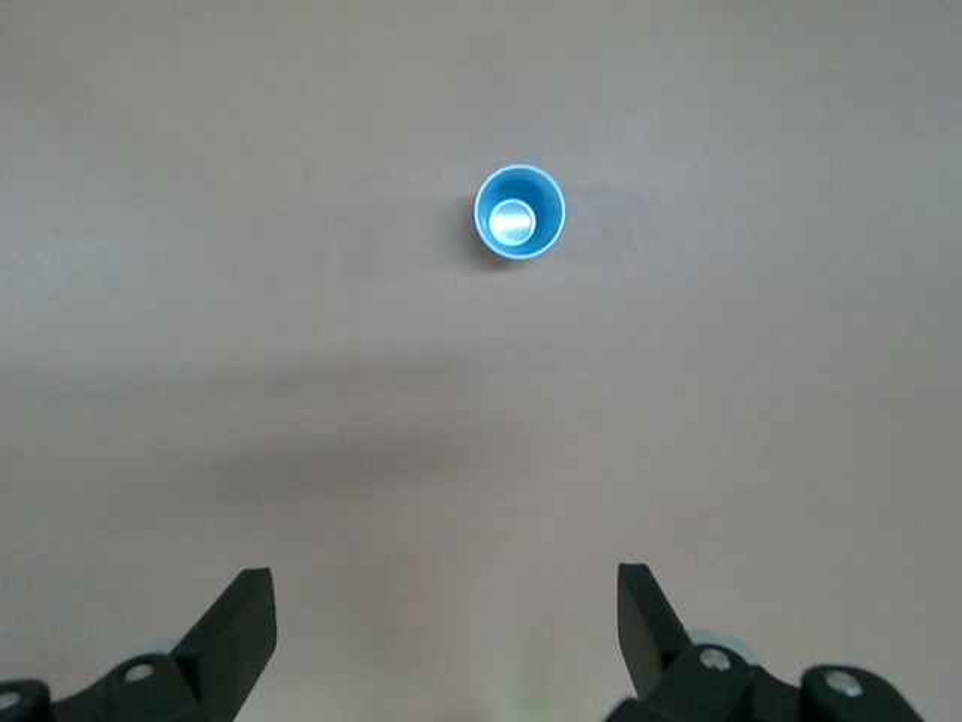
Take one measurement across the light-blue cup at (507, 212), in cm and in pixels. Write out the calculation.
Physical size ~ 8.7 cm
Endpoints: (475, 212), (565, 212)
Apparent size = 565 - 475 = 90 px
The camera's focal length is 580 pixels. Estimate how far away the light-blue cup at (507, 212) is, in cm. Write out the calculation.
Distance from the camera = focal length * physical size / apparent size = 580 * 8.7 / 90 = 56.1 cm
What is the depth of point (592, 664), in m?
0.686
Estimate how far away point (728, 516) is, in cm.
65.8
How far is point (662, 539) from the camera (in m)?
0.661
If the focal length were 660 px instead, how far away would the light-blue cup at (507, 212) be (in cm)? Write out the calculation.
Distance from the camera = focal length * physical size / apparent size = 660 * 8.7 / 90 = 63.8 cm
